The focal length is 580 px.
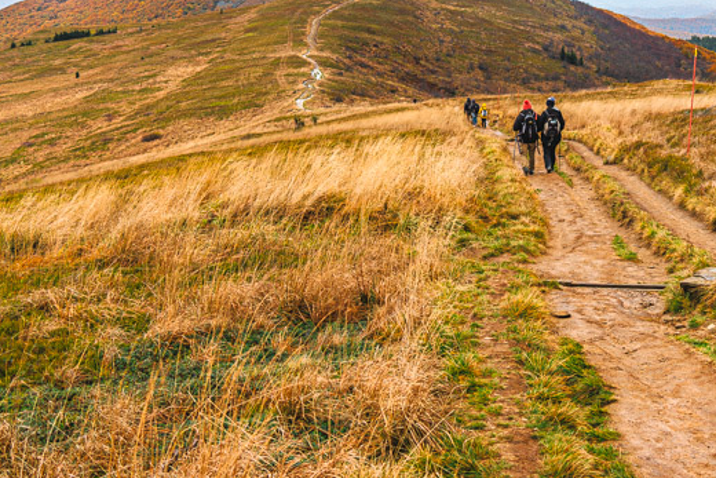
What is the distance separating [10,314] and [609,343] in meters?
7.02

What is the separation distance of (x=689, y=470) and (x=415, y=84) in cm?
7590

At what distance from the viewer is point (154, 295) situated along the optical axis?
7.68 metres

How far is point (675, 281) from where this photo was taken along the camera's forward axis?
7871 mm

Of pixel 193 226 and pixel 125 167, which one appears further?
pixel 125 167

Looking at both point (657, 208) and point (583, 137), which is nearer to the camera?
point (657, 208)

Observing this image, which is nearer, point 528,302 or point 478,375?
point 478,375

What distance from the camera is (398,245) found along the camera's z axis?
9126 millimetres

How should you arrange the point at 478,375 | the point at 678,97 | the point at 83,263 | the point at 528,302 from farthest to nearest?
the point at 678,97 → the point at 83,263 → the point at 528,302 → the point at 478,375

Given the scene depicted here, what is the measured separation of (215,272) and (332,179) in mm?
4892

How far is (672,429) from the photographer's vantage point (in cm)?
505

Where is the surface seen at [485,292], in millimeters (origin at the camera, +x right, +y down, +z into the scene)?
(1845, 752, 8068)

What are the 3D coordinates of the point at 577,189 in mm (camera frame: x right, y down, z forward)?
(6243, -1402, 15432)

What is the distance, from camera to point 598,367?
6.15 m

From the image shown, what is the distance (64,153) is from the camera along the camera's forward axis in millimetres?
57007

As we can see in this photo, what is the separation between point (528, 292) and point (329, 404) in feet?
12.3

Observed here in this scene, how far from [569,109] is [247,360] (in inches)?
1326

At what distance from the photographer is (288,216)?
11.3 metres

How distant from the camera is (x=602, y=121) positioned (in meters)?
26.9

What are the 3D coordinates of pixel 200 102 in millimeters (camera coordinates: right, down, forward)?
(-15181, -13838, 60402)

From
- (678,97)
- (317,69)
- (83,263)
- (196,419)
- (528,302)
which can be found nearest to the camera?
(196,419)

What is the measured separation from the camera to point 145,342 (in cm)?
667

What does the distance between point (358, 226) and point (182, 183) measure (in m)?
4.65
